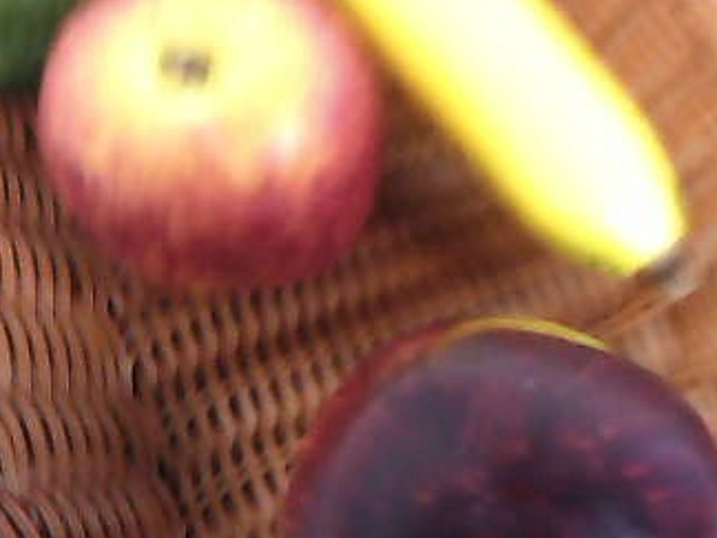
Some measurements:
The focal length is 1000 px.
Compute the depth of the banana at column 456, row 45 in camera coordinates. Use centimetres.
Approx. 22.9 cm
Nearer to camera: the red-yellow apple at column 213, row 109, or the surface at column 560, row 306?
The red-yellow apple at column 213, row 109
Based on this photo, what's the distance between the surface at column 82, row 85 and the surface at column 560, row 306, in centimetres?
Approx. 11.9 cm
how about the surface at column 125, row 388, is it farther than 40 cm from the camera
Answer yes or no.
No
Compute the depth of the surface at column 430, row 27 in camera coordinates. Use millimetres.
Approx. 231 mm
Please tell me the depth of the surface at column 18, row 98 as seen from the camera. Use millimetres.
Approx. 257 mm
